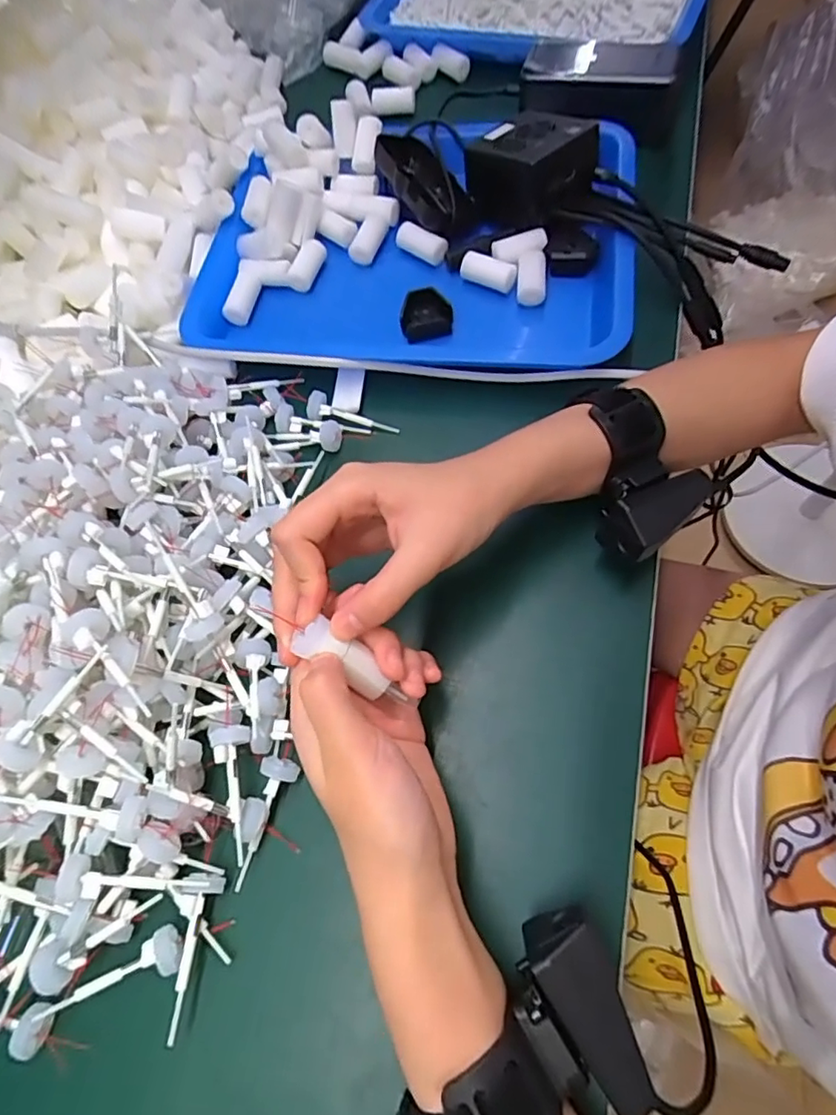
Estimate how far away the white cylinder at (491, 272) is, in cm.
43.7
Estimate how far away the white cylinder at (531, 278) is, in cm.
43.6
